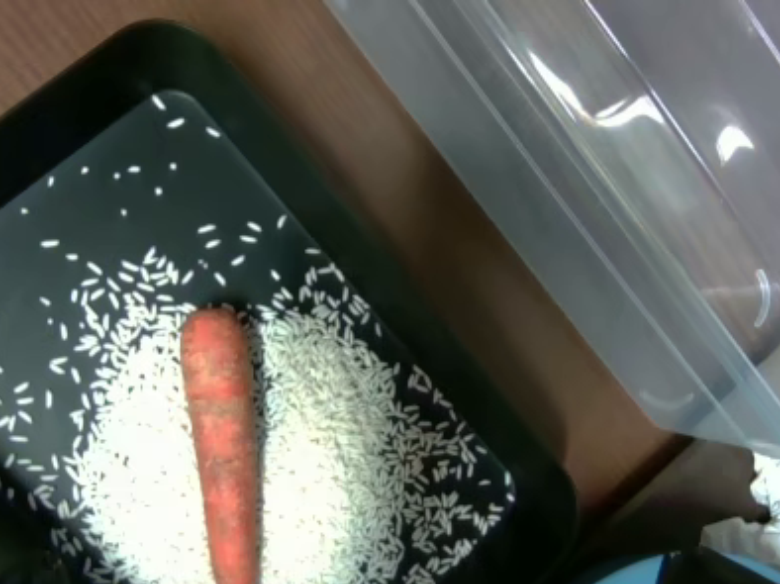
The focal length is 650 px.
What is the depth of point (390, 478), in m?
0.29
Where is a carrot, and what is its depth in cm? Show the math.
Pixel: (214, 347)
Edges: (199, 467), (258, 463)
Size in pixels = sqrt((258 - 199)^2 + (467 - 463)^2) = 59 px
Real size: about 2.4 cm
Depth = focal length * real size / size in pixels = 650 * 2.4 / 59 = 26.4 cm
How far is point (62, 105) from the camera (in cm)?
24.6
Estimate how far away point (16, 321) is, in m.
0.26
